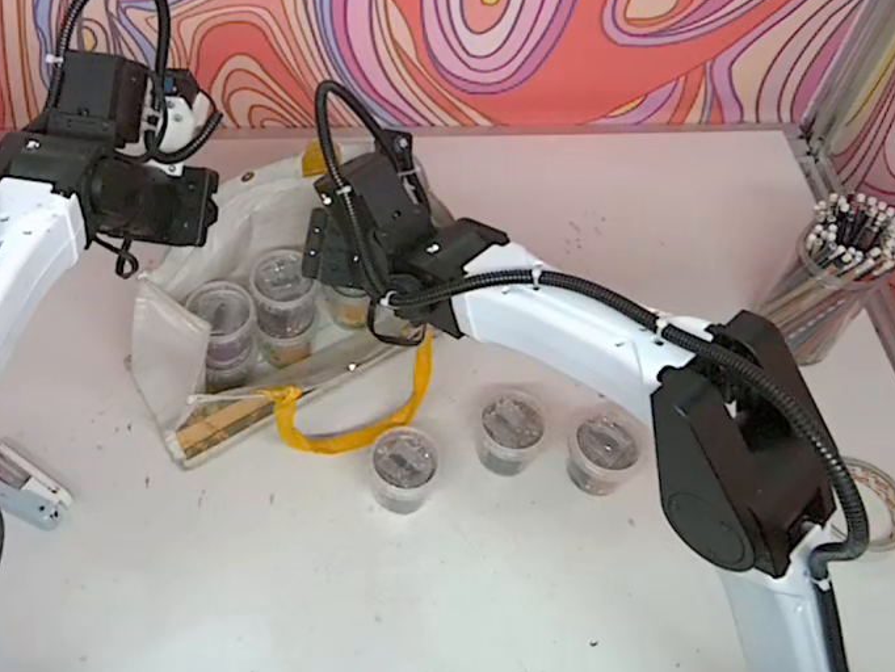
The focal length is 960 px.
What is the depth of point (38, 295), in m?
0.587
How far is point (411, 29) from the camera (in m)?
1.153
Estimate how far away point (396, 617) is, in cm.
85.1
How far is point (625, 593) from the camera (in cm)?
86.5
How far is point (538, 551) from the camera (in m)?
0.887
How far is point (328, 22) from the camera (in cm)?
114.6
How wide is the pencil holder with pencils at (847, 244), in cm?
10.3
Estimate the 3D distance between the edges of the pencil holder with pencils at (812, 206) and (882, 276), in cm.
8.6
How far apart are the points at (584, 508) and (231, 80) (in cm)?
64.1
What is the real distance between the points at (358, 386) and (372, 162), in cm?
32.7
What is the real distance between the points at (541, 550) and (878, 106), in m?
0.694
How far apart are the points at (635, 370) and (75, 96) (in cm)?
42.2
